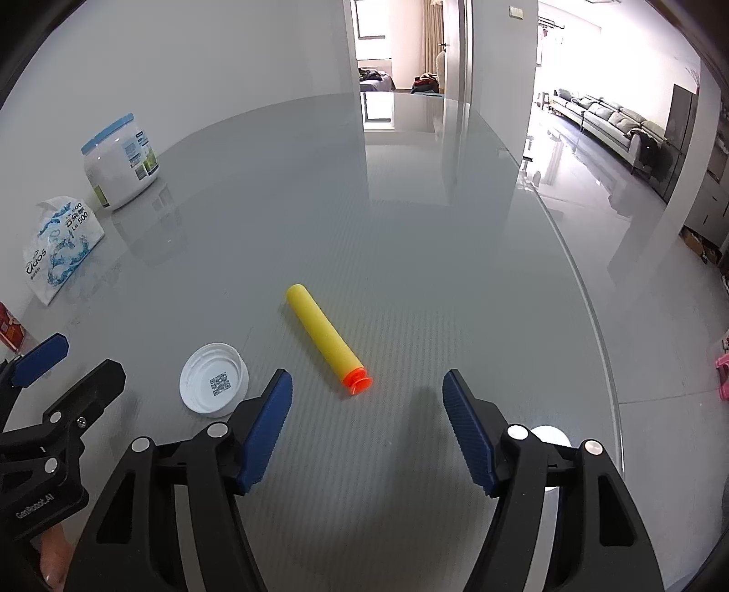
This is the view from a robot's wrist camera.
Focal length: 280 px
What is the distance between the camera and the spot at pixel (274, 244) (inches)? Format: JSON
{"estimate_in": 8.0}
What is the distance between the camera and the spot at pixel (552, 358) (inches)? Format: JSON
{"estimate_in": 5.1}
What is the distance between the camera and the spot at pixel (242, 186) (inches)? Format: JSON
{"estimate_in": 11.0}
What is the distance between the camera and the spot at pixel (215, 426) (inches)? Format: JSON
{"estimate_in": 2.9}
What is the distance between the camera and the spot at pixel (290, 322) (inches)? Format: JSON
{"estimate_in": 6.2}
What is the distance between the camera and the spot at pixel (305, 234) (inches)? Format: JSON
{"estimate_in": 8.1}
